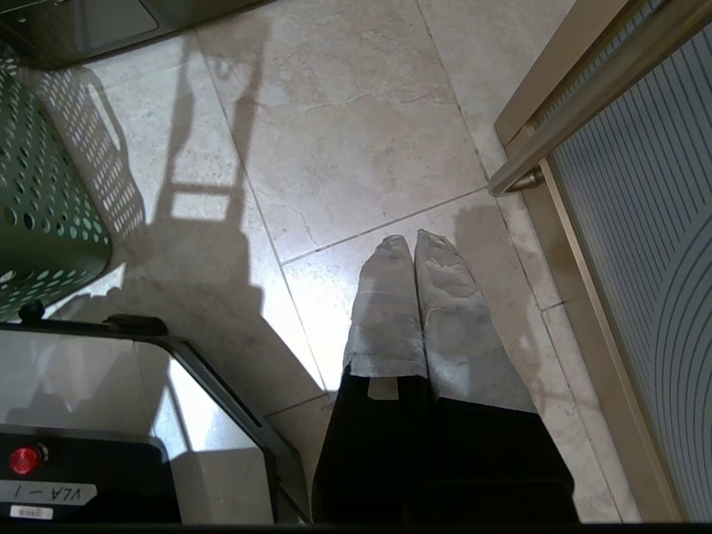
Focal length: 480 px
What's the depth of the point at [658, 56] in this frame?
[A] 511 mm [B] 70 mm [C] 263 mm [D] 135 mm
C
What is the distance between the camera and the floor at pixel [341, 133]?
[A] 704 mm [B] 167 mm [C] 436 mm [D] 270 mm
A
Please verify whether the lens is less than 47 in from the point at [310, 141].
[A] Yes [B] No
A
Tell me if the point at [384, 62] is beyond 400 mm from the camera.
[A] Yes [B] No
A
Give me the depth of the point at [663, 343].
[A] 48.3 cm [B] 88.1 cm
A
